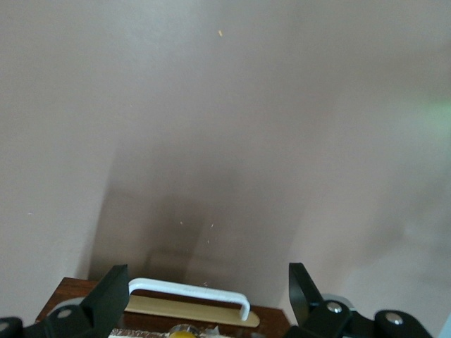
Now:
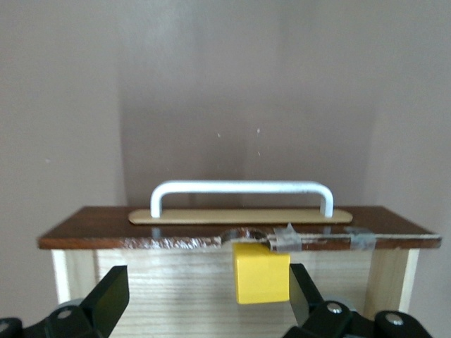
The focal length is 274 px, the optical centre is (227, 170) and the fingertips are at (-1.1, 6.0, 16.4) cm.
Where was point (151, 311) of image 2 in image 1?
out of view
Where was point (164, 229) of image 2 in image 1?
[130, 317]
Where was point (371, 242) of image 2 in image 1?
out of view
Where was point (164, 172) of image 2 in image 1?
[130, 240]
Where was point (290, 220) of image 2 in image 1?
[218, 321]
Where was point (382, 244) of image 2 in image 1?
out of view
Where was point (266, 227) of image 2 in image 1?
[201, 326]
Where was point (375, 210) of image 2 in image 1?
[276, 313]
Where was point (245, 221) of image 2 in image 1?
[188, 317]
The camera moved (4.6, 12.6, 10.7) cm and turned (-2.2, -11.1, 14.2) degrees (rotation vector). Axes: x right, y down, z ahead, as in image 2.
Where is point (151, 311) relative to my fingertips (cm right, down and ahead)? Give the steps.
Match in image 1: out of view, so can't triangulate
Depth ≈ 29.8 cm
Right of the camera ≈ -8.4 cm
Down from the camera ≈ 15.6 cm
From the fingertips = (right, down, depth) - fingertips = (-8.4, 15.6, 29.8) - (-1.1, 6.0, 16.4) = (-7.3, 9.6, 13.4) cm
Between the fingers? no
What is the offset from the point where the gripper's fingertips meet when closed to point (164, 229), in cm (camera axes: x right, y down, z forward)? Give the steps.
Match in image 1: (130, 317)
Lens distortion: small
With the camera's turn undone = (130, 317) rotated by (2.2, 11.1, -14.2) degrees = (222, 311)
Parallax in y = 311 - 229 = 82 px
Pixels from centre = 311 - 170 = 141 px
Depth = (focal length · move down - pixels from centre · move ahead) / parallax = (274 · 12.6 - 141 · 10.7) / 82 = (3452.4 - 1508.7) / 82 = 1943.7 / 82 = 23.7 cm
Right of the camera = (x - centre x) · depth / focal length = (164 - 227) · 23.7 / 274 = -5.4 cm
Down from the camera = (y - centre y) · depth / focal length = (229 - 170) · 23.7 / 274 = 5.1 cm
From the fingertips = (right, down, depth) - fingertips = (-5.4, 5.1, 23.7) - (-1.1, 6.0, 16.4) = (-4.3, -0.9, 7.3) cm
Between the fingers? no
